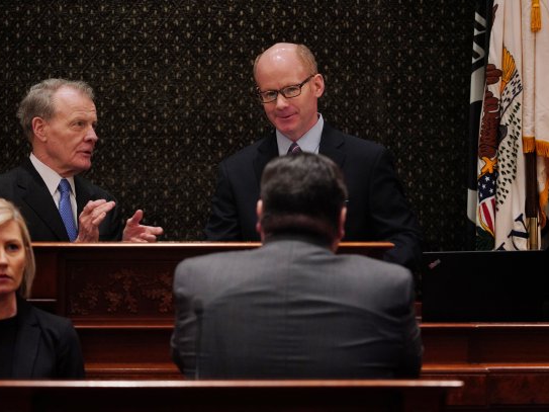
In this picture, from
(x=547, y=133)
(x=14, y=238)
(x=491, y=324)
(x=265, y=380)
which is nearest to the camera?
(x=265, y=380)

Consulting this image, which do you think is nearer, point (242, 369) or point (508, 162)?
point (242, 369)

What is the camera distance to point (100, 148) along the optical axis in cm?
1184

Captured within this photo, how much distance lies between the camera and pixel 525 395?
751cm

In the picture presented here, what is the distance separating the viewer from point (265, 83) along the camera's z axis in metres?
8.09

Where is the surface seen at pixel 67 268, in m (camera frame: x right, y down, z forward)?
(-0.74, 0.22, 6.81)

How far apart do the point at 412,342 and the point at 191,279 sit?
21.7 inches

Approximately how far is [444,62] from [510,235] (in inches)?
64.9

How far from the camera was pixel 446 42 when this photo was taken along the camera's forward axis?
1169 cm

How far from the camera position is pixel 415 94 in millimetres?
11719

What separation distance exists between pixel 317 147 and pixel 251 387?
4203 millimetres

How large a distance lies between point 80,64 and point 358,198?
453 cm

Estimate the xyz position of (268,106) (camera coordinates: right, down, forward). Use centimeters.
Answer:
(-3, -42, 810)

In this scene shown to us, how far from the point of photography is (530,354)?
25.8 ft

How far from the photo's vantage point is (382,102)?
38.5 feet

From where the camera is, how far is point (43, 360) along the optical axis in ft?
18.9

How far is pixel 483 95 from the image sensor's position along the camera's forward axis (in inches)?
423

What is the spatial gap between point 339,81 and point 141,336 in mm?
5013

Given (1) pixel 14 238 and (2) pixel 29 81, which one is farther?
(2) pixel 29 81

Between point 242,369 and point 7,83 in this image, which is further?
point 7,83

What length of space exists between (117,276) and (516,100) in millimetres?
4149

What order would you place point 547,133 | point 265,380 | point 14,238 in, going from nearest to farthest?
point 265,380 → point 14,238 → point 547,133

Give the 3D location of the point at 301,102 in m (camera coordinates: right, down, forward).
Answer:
(0.11, -0.43, 8.06)
